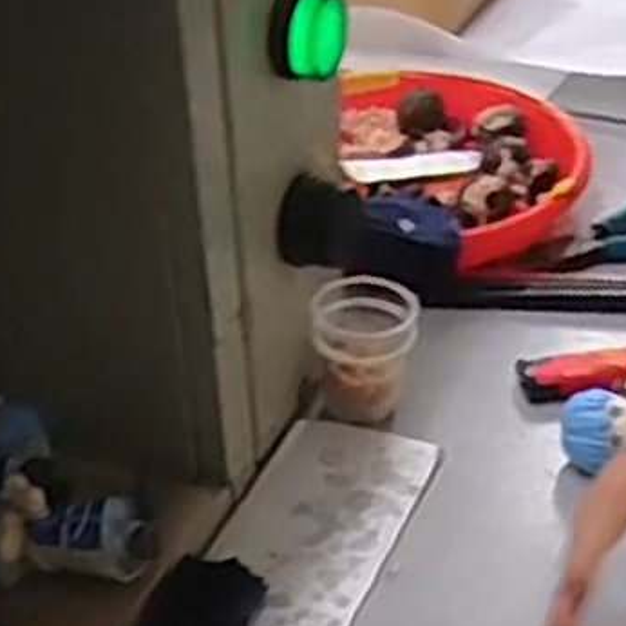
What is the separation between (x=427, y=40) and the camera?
732 millimetres

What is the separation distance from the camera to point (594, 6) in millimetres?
760

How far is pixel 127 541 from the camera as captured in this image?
0.369m

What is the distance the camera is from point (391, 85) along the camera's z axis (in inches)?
26.03

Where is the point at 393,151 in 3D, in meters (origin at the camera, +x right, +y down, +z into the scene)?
(0.040, -0.081, 0.639)

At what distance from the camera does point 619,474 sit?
310 mm

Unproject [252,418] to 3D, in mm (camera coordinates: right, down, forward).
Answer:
(-21, 36, 421)

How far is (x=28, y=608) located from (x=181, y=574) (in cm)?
4.8

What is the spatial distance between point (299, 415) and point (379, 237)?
0.085m

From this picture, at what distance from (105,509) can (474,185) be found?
0.260m

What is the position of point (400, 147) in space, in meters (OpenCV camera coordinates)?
(0.044, -0.083, 0.642)

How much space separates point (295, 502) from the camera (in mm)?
421

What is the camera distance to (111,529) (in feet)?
1.213

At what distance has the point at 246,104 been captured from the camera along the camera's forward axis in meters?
0.392

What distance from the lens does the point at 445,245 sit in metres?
0.515
